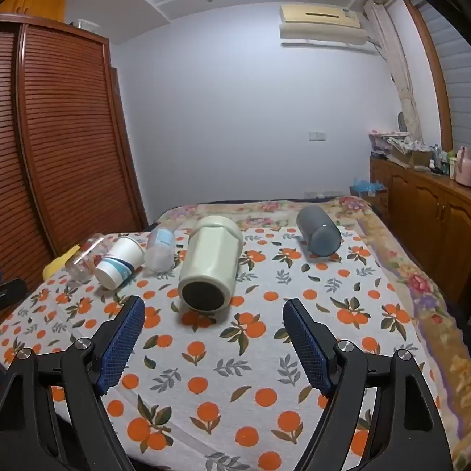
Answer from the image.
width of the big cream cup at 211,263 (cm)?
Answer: 7.1 cm.
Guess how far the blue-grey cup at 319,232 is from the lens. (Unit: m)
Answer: 0.342 m.
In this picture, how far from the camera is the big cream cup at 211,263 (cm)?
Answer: 27.4 cm.
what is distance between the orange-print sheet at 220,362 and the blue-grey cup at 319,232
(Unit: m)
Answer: 0.255 m.
